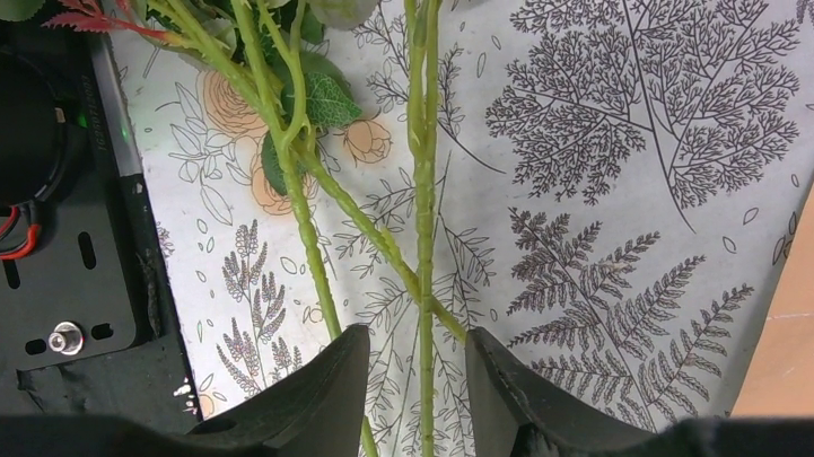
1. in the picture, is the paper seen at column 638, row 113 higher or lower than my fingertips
higher
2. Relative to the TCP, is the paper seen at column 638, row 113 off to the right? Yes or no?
yes
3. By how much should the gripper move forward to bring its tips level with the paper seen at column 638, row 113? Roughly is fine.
approx. 8 cm
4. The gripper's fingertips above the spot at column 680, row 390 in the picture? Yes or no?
yes
